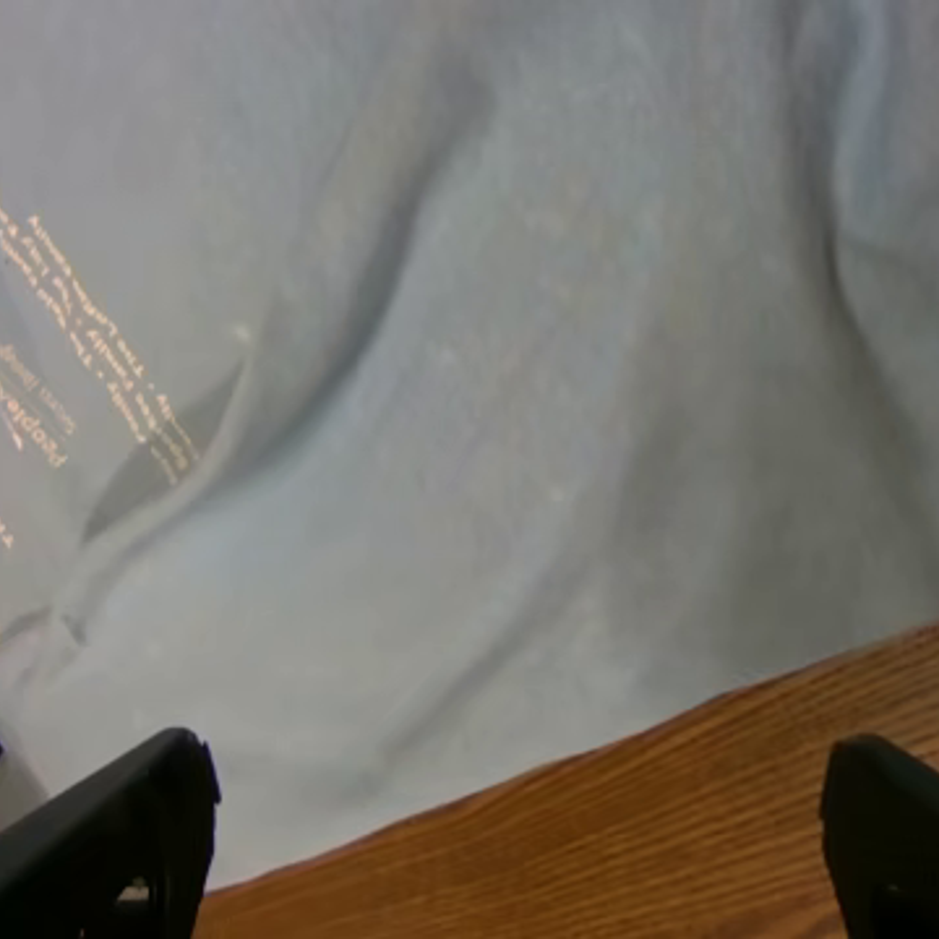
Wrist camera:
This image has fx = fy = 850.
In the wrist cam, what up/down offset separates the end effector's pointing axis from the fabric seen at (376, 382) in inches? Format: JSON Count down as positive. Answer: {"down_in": -0.2}
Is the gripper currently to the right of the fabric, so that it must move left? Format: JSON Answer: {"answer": true}
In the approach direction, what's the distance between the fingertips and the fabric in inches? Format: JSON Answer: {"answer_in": 4.7}
